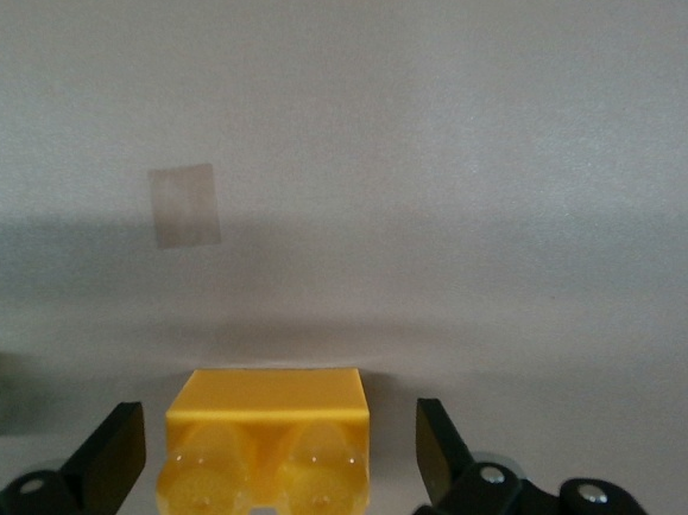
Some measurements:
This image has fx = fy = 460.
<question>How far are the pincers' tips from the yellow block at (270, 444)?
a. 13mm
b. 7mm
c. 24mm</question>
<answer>c.</answer>
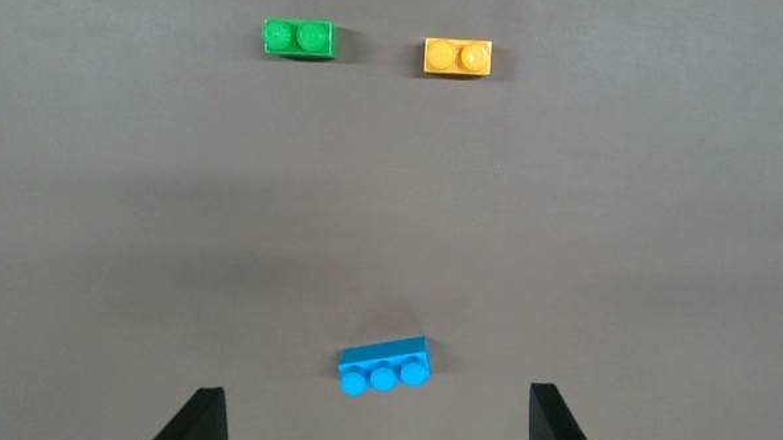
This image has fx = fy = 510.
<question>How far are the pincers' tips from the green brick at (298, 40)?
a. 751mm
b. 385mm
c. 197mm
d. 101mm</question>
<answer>b.</answer>
